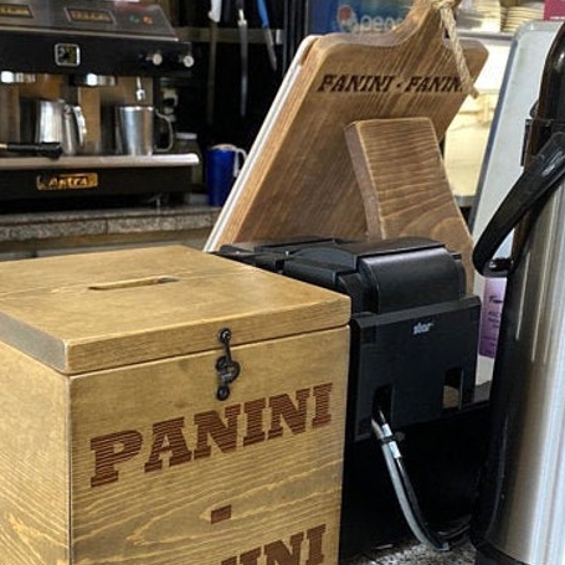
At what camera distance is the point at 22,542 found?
2.27 feet

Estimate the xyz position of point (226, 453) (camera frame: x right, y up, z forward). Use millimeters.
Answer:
(-39, -119, 710)

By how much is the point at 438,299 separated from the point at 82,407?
1.16 ft

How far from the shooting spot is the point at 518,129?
4.85 ft

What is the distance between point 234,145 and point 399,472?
2.48 m

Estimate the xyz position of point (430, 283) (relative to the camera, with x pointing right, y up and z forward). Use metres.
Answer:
(0.12, 0.00, 0.86)

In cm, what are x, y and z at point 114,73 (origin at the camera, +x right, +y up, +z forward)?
(-43, 54, 270)

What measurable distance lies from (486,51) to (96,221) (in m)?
1.63

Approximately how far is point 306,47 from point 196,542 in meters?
0.57

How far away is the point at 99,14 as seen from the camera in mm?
2706

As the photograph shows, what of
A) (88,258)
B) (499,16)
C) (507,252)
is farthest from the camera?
(499,16)

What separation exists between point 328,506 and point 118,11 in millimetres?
2201

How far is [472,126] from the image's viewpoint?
396 cm

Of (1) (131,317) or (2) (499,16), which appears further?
(2) (499,16)

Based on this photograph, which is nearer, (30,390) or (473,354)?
(30,390)

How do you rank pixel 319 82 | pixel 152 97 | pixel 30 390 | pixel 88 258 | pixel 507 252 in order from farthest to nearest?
pixel 152 97 > pixel 507 252 > pixel 319 82 > pixel 88 258 > pixel 30 390

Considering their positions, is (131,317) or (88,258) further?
(88,258)

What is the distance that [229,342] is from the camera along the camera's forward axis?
2.26 ft

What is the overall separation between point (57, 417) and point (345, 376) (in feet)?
0.78

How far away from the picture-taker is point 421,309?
0.85 metres

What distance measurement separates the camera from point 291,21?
121 inches

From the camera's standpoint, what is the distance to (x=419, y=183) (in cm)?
117

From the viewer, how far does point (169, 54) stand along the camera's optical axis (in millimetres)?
2787
